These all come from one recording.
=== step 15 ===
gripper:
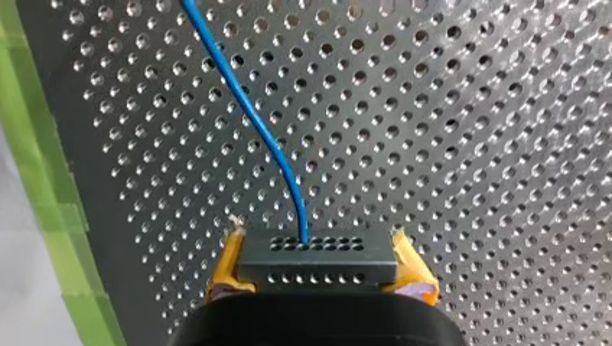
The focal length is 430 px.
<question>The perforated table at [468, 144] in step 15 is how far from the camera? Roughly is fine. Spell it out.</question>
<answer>thirty-one centimetres</answer>
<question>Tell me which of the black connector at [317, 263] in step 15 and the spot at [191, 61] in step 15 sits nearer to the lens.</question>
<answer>the black connector at [317, 263] in step 15</answer>
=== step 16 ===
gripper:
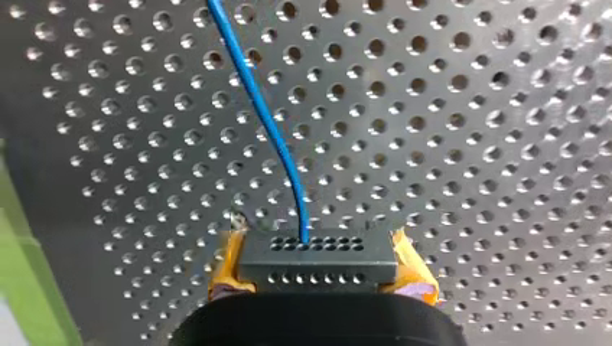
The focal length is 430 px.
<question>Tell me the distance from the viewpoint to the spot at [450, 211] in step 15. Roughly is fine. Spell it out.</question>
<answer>thirty-three centimetres</answer>
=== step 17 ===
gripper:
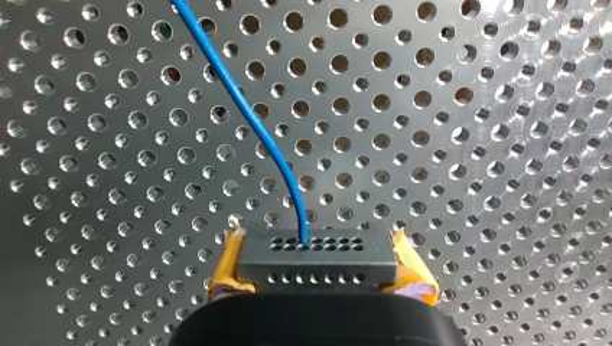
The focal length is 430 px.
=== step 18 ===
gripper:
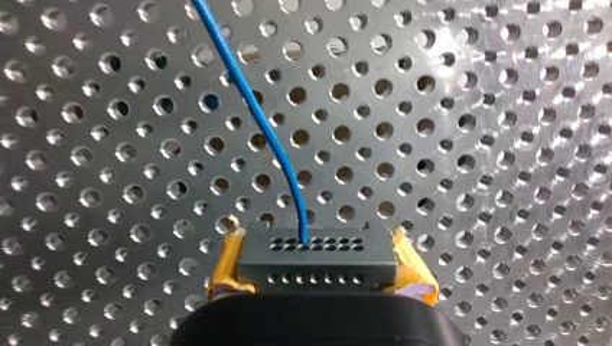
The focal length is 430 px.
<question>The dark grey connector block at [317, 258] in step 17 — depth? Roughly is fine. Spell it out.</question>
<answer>eleven centimetres</answer>
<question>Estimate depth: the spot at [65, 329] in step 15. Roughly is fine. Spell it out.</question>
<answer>forty-two centimetres</answer>
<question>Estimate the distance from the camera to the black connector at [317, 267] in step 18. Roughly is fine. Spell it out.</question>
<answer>eleven centimetres</answer>
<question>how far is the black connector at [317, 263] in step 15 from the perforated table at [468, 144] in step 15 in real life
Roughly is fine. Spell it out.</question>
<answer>twenty-three centimetres</answer>
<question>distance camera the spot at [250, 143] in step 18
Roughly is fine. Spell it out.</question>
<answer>twenty-one centimetres</answer>
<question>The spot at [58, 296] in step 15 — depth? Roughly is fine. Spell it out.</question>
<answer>forty centimetres</answer>
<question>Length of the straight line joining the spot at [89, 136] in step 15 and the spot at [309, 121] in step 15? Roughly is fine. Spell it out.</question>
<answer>sixteen centimetres</answer>
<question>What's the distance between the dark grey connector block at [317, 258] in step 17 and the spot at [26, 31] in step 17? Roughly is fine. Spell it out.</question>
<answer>eighteen centimetres</answer>
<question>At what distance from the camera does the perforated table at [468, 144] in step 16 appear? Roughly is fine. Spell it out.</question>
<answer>twenty-three centimetres</answer>
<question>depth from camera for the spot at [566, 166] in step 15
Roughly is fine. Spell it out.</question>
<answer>thirty-one centimetres</answer>
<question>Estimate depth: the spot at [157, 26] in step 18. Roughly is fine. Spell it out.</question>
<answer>nineteen centimetres</answer>
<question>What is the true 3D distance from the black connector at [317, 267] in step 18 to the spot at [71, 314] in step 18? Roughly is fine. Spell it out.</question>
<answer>seventeen centimetres</answer>
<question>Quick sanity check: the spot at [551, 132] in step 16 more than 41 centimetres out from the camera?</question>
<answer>no</answer>
